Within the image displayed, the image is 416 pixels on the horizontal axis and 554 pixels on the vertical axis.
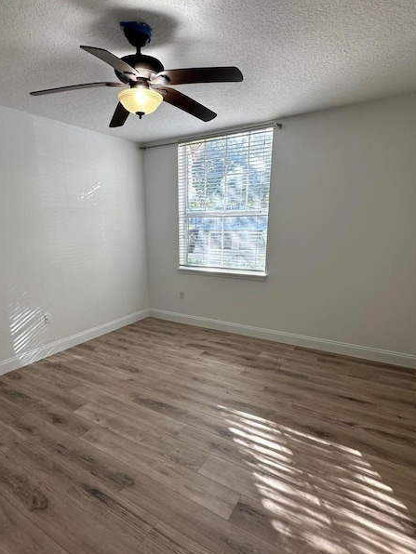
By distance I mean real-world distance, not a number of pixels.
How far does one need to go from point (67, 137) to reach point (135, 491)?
339 centimetres

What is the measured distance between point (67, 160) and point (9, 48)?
1.51 meters

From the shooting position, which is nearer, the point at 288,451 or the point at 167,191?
the point at 288,451

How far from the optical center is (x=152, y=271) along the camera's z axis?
15.1 feet

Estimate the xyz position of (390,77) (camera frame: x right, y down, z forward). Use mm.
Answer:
(1316, -1445, 2650)

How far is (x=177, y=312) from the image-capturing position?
4.46m

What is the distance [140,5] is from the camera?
165 cm

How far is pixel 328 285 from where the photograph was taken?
3478 millimetres

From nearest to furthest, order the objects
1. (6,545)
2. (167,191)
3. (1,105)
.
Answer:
(6,545)
(1,105)
(167,191)

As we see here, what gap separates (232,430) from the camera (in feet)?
6.93

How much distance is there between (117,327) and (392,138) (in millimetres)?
3588

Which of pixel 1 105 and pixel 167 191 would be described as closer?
pixel 1 105

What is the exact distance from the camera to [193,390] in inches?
103

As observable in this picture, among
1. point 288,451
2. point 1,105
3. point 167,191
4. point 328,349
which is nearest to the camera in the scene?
point 288,451

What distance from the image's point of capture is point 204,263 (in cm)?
420

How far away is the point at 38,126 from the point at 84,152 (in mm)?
554

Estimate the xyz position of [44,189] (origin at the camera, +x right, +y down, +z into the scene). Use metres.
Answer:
(-1.71, -0.89, 3.14)

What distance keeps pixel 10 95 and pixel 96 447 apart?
284 cm

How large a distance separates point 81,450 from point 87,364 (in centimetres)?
131

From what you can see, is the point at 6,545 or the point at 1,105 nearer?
the point at 6,545

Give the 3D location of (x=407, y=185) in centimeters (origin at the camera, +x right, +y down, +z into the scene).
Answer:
(172, -77, 308)

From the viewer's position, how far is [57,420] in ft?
6.85

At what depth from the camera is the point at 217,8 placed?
5.67 ft
